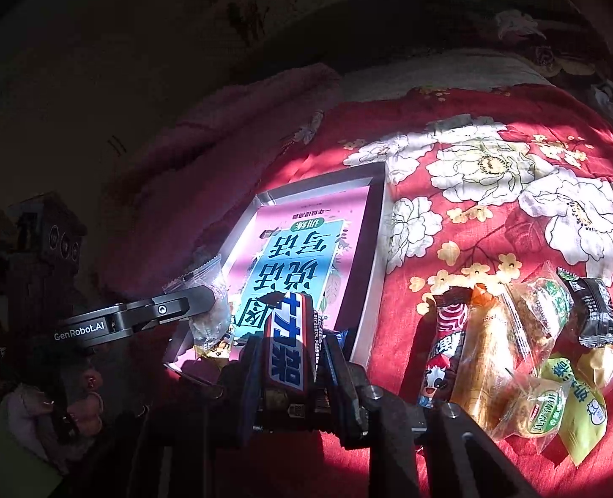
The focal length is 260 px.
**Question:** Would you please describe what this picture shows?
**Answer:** Black grippers are working over a shallow tray holding a book and some packaged items, with more wrapped snacks lying to the right on a red floral bedspread.

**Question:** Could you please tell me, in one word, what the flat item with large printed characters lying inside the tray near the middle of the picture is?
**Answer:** Book

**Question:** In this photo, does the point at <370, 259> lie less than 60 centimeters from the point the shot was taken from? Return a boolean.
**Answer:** True

